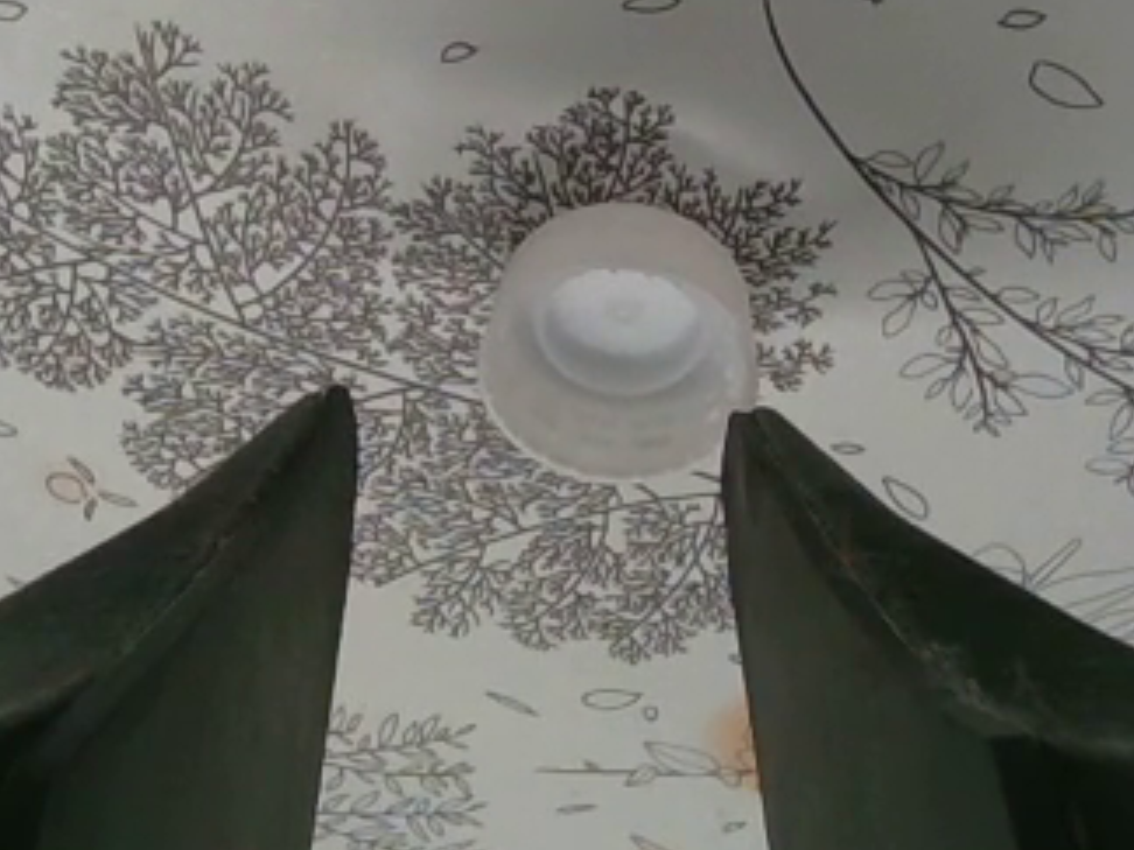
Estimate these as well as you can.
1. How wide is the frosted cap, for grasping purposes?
3.1 cm.
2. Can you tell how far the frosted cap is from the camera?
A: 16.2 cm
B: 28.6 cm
A: 16.2 cm
